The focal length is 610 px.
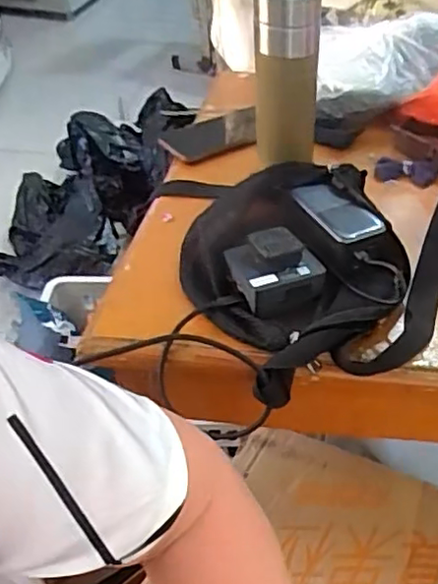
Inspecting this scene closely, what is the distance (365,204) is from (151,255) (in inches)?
8.98

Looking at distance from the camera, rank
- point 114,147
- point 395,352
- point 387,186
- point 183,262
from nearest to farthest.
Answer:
1. point 395,352
2. point 183,262
3. point 387,186
4. point 114,147

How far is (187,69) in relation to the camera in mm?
2518

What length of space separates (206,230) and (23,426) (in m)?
0.415

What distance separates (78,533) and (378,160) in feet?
2.083

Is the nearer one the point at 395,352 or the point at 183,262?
the point at 395,352

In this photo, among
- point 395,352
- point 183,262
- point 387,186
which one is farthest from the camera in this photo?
point 387,186

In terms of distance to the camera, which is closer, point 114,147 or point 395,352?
point 395,352

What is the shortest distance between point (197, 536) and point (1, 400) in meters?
0.137

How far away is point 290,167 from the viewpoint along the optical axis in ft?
2.163

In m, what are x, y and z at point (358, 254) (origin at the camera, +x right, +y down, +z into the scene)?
(0.133, -0.034, 0.576)

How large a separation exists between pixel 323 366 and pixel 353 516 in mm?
276

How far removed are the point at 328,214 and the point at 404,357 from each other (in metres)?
0.173

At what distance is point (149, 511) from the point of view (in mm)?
294

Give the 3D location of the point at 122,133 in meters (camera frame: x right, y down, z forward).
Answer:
(-0.248, -0.414, 1.842)

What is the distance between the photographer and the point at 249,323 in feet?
1.814

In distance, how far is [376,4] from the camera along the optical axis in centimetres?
90.9

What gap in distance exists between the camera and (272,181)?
2.156 feet

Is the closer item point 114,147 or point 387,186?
point 387,186

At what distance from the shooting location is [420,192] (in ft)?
2.414

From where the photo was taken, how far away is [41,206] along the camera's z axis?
1.622 metres

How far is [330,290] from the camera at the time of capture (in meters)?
0.577

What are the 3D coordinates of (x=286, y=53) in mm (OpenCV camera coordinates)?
(75, -238, 682)
